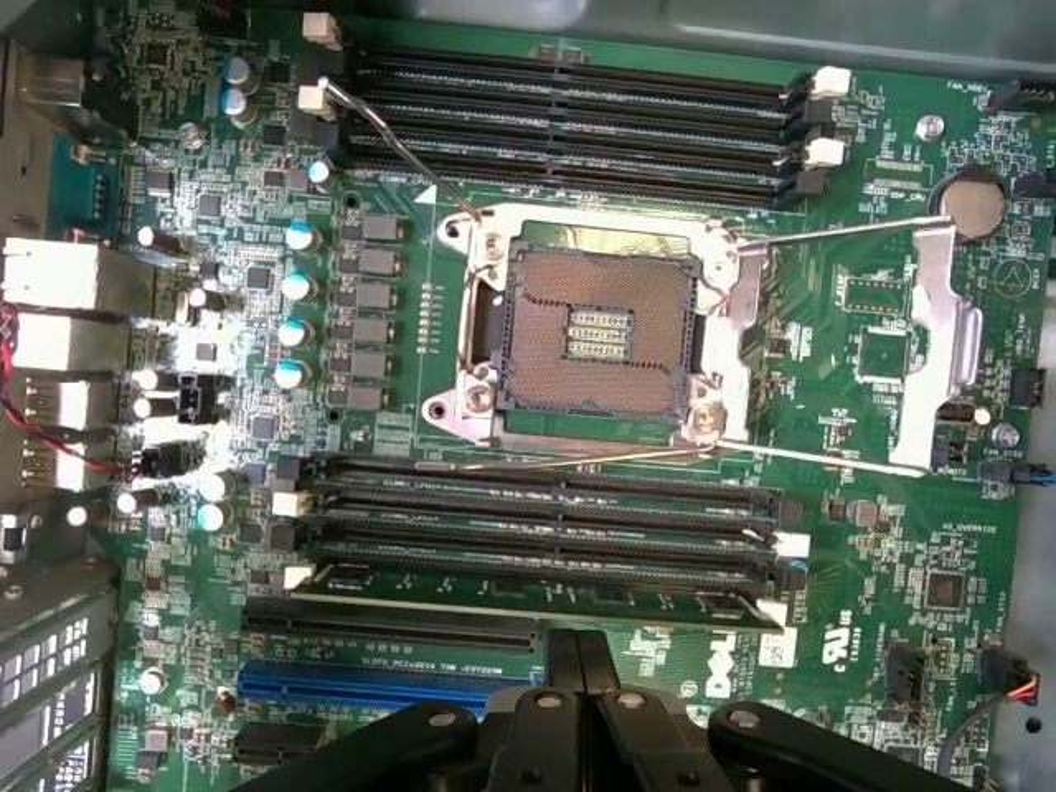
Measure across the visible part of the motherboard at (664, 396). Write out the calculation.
Actual size ≈ 29.7 cm
Opposite edges: (113, 396), (1041, 396)
Size in pixels = 1041 − 113 = 928 px
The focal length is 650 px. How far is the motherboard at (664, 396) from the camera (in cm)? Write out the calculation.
Depth = focal length × actual size / size in pixels = 650 × 29.7 / 928 = 20.8 cm
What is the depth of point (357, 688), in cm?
19.9
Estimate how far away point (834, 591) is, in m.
0.211
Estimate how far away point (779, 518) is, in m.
0.192
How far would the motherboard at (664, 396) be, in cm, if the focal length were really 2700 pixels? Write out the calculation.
Depth = focal length × actual size / size in pixels = 2700 × 29.7 / 928 = 86.4 cm
